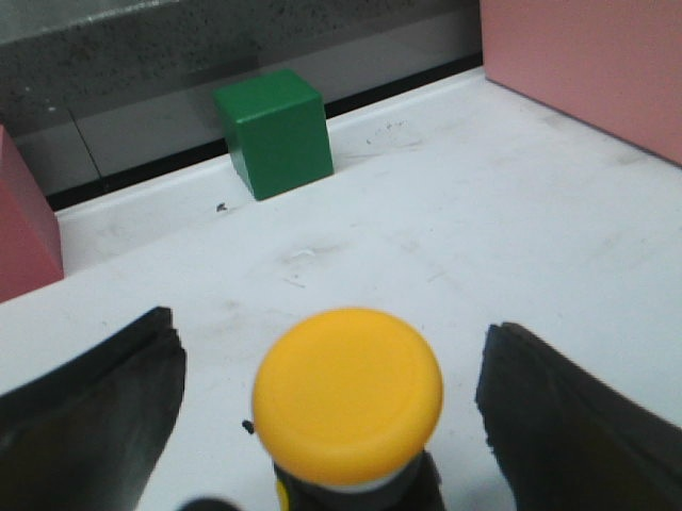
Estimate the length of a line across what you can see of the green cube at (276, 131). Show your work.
Real span ~ 6.5 cm
Edge pixels: (261, 77), (293, 187)
Apparent span = sqrt((293 - 261)**2 + (187 - 77)**2) = 115 px
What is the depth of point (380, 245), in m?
0.248
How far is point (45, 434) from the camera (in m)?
0.070
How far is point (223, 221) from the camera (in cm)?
28.0
